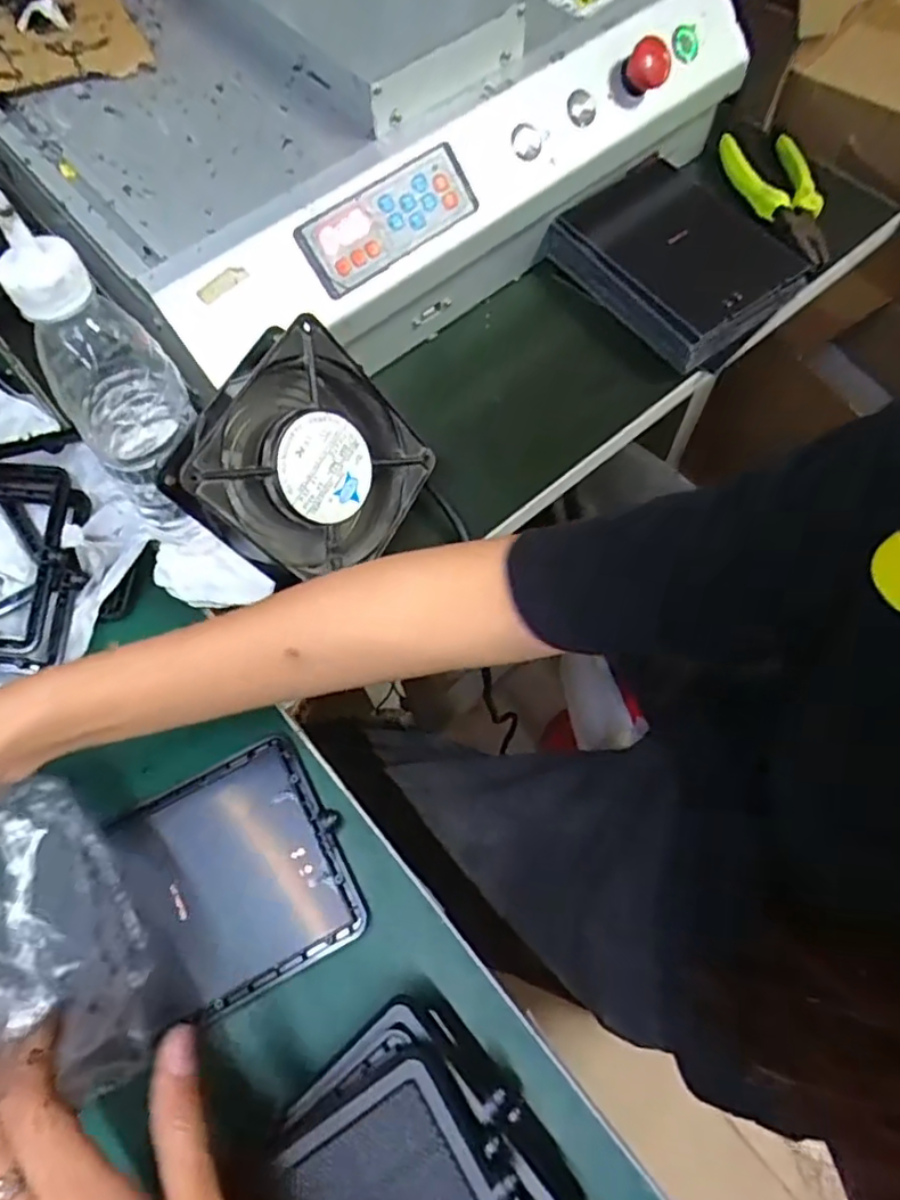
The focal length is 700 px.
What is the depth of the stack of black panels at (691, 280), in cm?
49.9
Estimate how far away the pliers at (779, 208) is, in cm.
51.1
